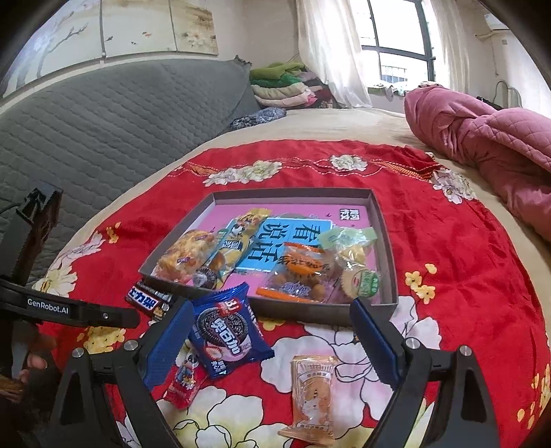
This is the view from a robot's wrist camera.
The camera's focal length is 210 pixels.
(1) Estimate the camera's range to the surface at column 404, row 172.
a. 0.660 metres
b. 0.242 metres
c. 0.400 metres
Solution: c. 0.400 metres
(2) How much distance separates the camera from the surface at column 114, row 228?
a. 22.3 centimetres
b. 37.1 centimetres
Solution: b. 37.1 centimetres
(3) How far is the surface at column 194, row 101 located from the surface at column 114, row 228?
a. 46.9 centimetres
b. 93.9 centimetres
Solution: b. 93.9 centimetres
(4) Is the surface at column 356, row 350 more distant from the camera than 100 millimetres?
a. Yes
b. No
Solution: a. Yes
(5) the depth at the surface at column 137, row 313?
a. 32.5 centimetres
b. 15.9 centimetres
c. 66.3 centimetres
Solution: b. 15.9 centimetres
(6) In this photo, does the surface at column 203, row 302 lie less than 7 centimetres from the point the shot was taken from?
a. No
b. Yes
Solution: a. No
